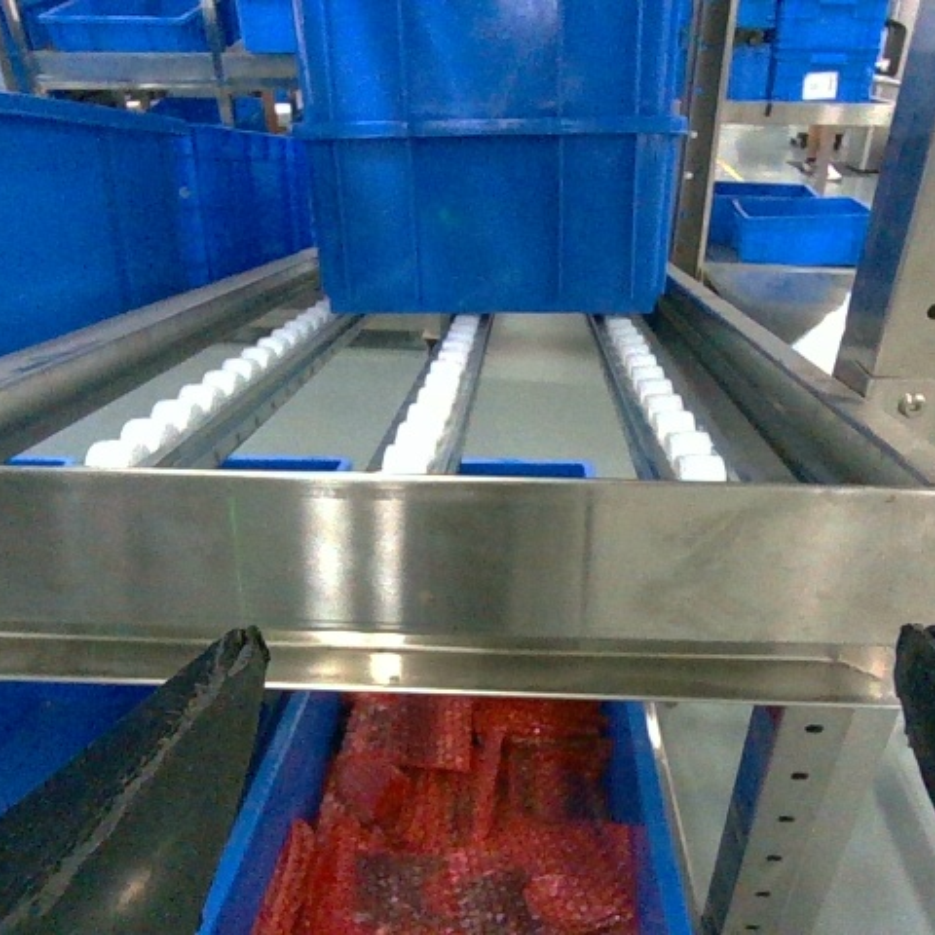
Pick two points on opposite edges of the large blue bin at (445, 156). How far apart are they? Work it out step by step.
Physical size ~ 31.9 cm
Edge pixels: (310, 156), (674, 156)
Size in pixels = 674 - 310 = 364 px
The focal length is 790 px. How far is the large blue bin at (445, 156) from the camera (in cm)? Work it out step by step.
Distance = focal length * physical size / size in pixels = 790 * 31.9 / 364 = 69.2 cm
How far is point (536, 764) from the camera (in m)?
0.828
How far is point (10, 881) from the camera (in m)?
0.061
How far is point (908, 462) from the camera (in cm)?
30.7
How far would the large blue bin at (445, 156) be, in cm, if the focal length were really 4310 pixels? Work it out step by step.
Distance = focal length * physical size / size in pixels = 4310 * 31.9 / 364 = 377.7 cm
